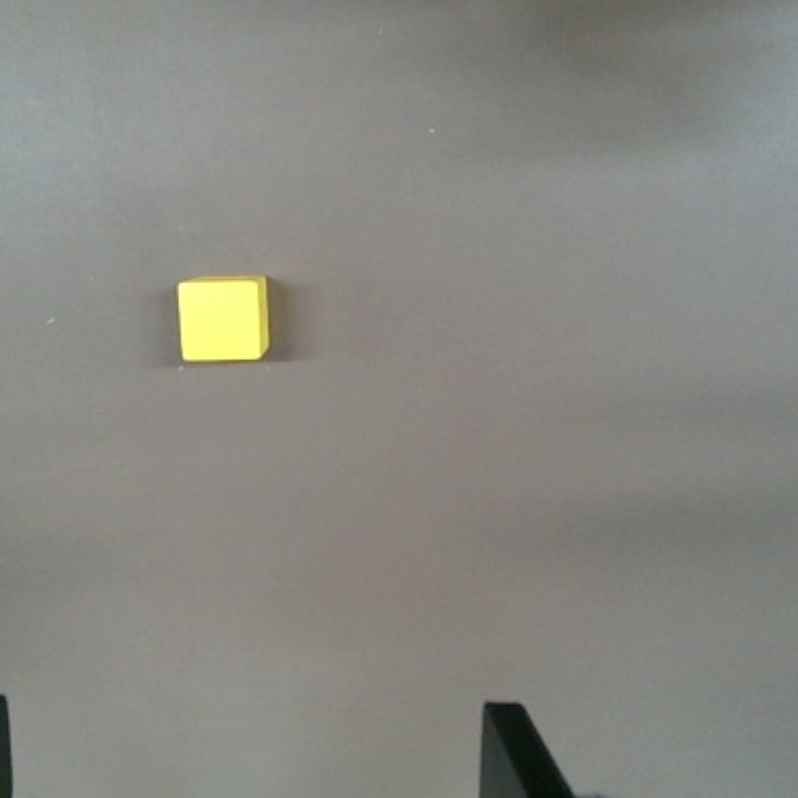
Depth estimate for the yellow block, please. (Unit: centimetres) Answer in a sentence.
=> The distance from the camera to the yellow block is 49.7 cm.
Determine whether the yellow block is narrower than 9 cm. True or false?
=> true
